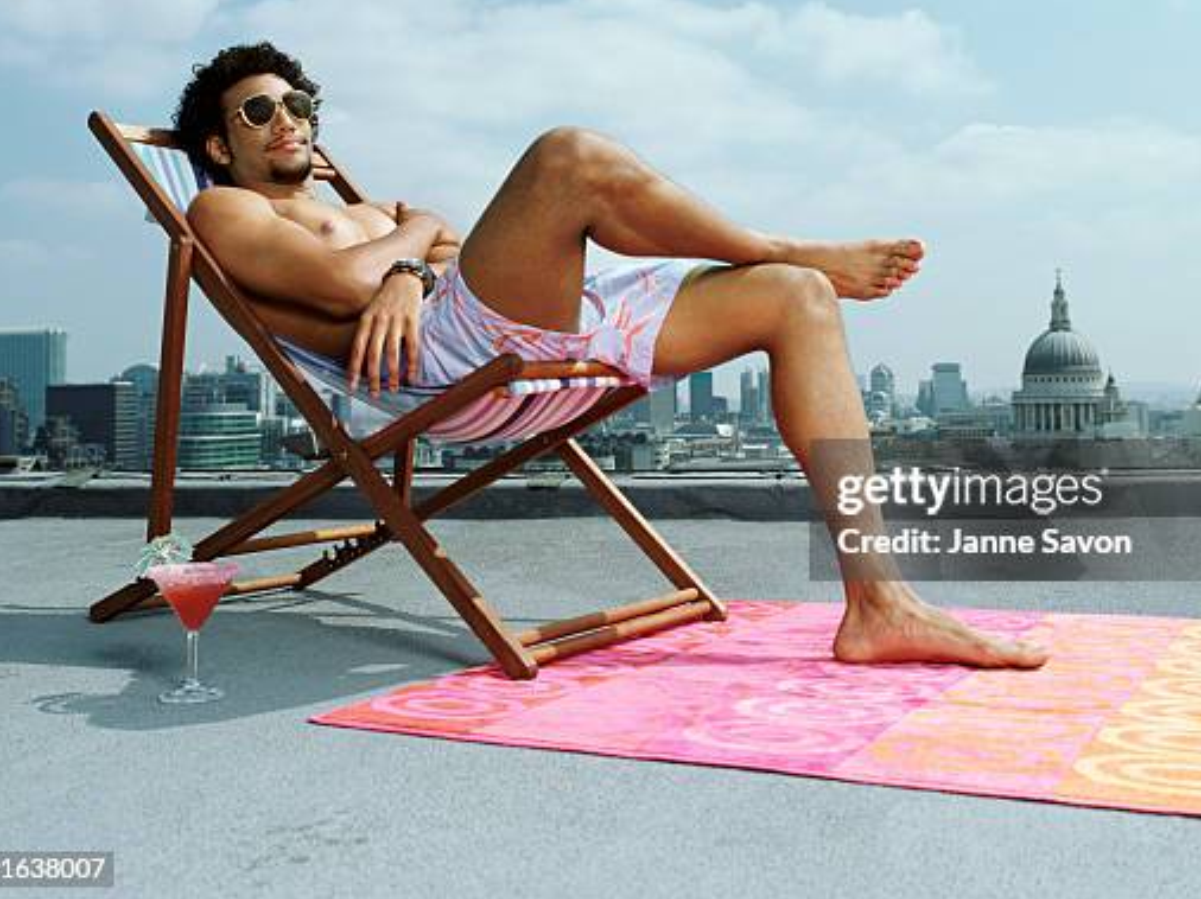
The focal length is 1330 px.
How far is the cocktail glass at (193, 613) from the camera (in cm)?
208.2
